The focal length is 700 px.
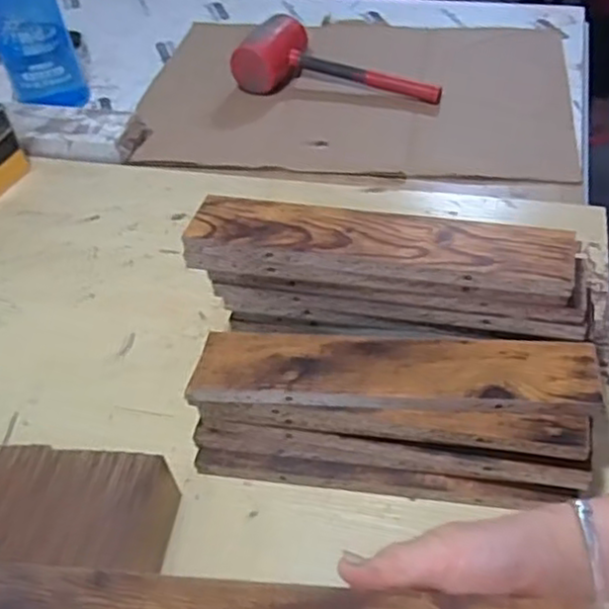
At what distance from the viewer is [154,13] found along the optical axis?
1348 millimetres

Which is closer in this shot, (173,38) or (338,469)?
(338,469)

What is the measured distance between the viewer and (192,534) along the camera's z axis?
1.848 feet

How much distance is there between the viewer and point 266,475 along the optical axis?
57.7 cm

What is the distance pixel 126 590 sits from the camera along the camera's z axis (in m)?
0.30

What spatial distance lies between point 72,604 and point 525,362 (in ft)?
1.18

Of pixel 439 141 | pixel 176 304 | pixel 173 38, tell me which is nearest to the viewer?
pixel 176 304

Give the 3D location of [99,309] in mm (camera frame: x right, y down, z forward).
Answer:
(-214, 6, 757)

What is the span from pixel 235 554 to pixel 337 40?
0.90m

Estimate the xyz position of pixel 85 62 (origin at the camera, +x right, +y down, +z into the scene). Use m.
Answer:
(-0.361, -0.402, 1.202)

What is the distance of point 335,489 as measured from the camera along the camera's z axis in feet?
1.85

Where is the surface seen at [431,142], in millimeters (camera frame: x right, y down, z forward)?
(179, -227, 968)

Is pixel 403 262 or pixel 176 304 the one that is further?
pixel 176 304

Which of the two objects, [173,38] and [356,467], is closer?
[356,467]

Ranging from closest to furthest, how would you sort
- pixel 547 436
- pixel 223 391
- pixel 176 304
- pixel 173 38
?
1. pixel 547 436
2. pixel 223 391
3. pixel 176 304
4. pixel 173 38

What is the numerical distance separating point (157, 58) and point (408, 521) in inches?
36.90

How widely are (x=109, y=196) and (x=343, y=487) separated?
0.52m

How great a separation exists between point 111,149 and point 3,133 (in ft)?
0.41

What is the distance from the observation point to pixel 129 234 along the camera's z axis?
83.7 centimetres

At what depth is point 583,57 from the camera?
1072 millimetres

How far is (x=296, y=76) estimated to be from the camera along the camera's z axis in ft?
3.50

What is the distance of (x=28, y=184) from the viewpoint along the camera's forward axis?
0.93 metres

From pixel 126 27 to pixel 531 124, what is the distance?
775 mm
